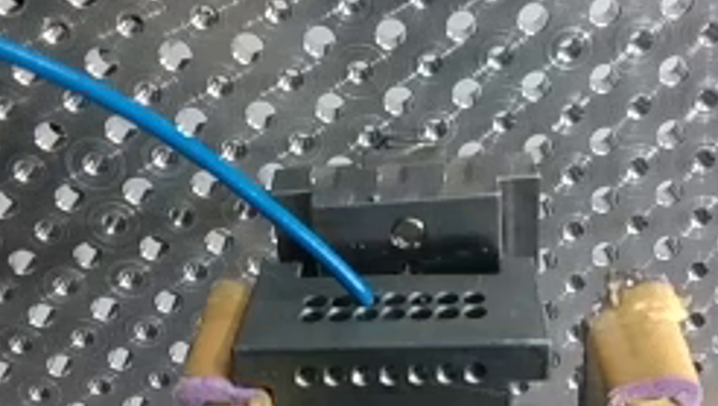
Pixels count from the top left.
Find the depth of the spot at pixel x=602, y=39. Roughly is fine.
10 in
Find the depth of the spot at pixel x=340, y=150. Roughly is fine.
10 in
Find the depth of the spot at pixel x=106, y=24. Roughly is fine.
10 in
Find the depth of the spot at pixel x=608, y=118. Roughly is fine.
10 in
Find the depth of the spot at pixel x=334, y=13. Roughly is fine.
10 in
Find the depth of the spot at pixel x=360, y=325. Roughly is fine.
5 in
